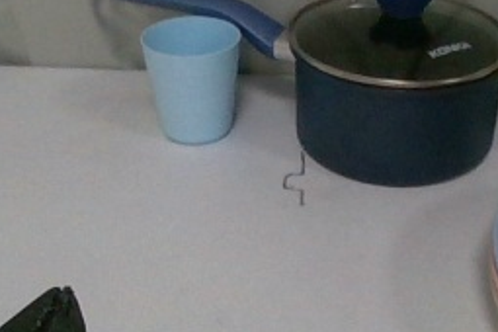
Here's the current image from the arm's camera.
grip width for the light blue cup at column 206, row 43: 64 millimetres
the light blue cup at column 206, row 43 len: 105 millimetres
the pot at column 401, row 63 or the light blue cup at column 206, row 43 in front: the pot
